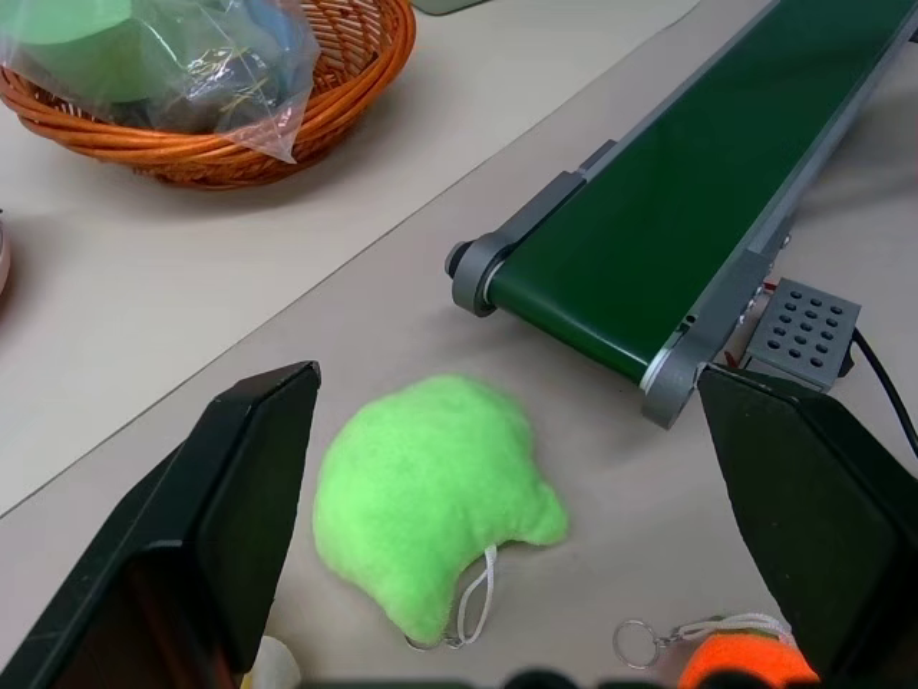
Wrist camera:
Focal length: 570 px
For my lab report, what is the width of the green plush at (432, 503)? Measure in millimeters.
I'd say 96 mm.
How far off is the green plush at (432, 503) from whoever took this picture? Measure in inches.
8.2 in.
